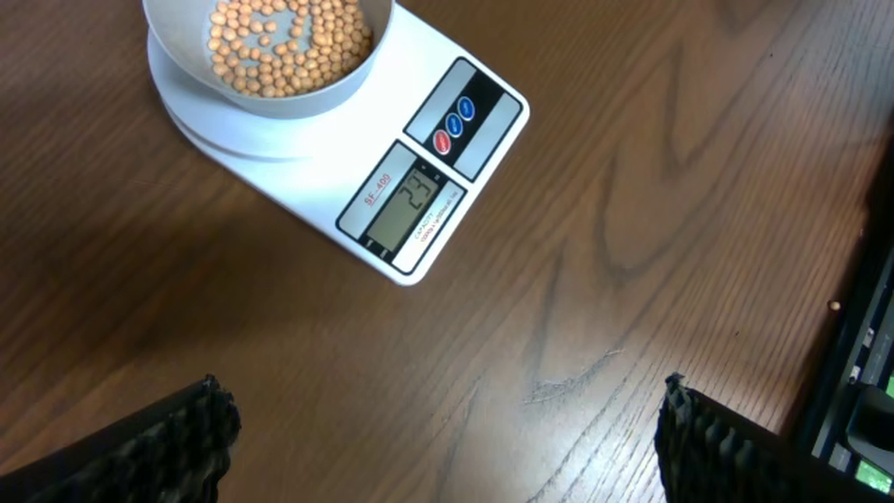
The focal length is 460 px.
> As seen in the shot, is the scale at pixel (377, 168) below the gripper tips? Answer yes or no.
no
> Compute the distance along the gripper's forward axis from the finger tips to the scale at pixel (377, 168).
201 millimeters
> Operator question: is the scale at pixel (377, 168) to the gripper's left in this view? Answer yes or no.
yes
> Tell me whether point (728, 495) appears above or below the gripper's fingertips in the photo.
below
